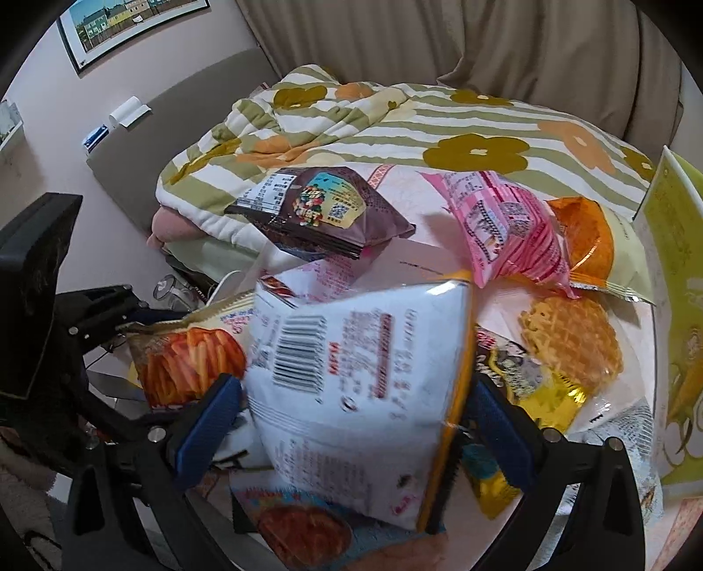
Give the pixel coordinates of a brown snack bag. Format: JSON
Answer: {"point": [325, 215]}
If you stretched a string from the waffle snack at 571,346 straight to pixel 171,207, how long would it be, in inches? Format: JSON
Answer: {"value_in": 35.0}
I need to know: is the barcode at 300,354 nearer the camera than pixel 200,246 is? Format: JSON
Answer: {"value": true}
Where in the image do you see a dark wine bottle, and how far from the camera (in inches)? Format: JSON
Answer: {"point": null, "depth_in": null}
